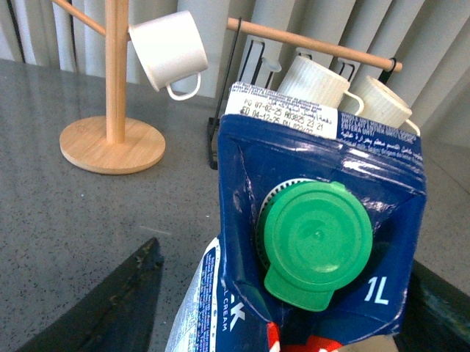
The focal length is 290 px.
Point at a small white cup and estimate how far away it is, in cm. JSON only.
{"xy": [168, 50], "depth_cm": 30.6}
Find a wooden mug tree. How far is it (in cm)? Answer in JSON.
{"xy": [109, 111], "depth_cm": 35.3}
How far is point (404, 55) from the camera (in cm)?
60.3
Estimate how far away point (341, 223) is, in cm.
7.5
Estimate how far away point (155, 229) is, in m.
0.298
